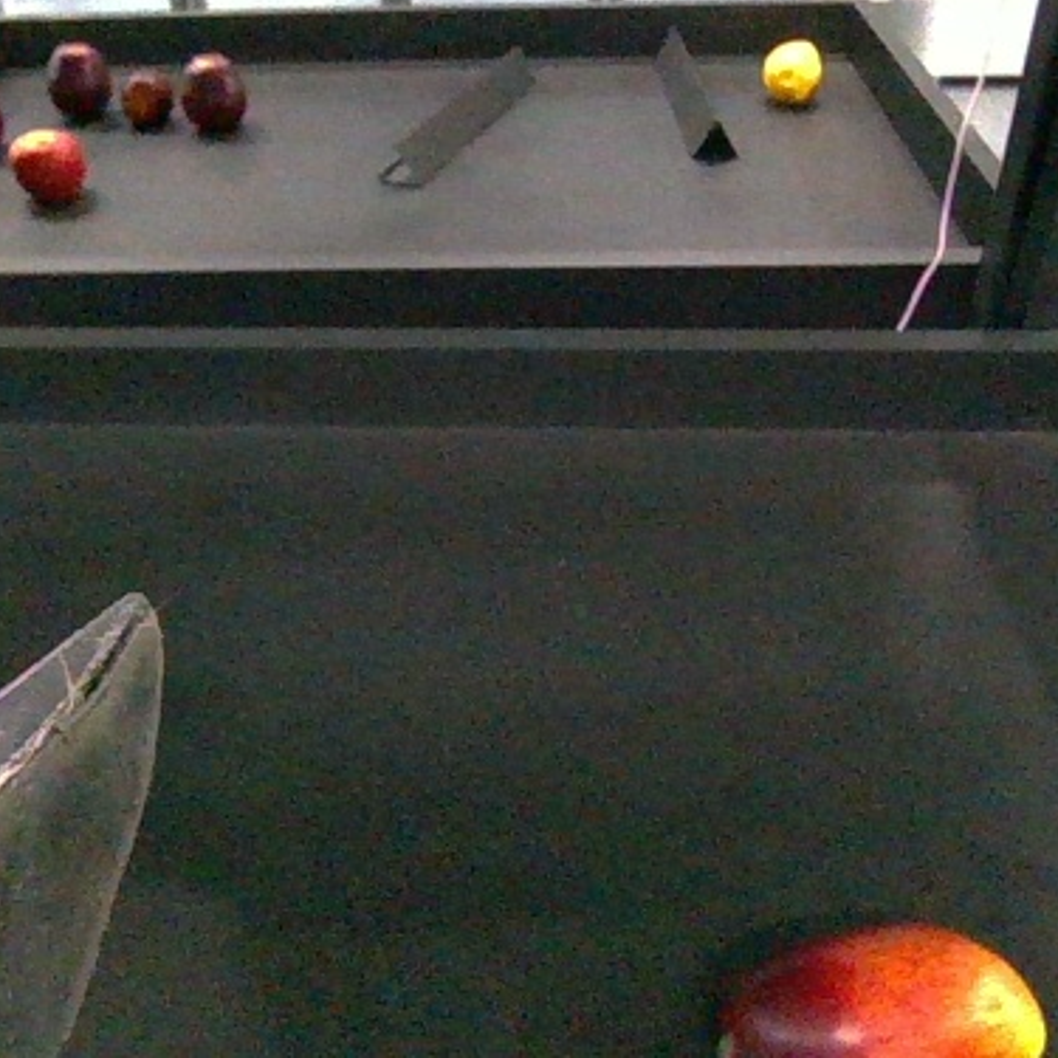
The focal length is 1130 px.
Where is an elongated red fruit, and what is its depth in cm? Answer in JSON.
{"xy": [887, 1005], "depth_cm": 40.4}
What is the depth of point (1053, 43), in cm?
71.4
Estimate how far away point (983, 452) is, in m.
0.784
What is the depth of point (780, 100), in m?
1.388
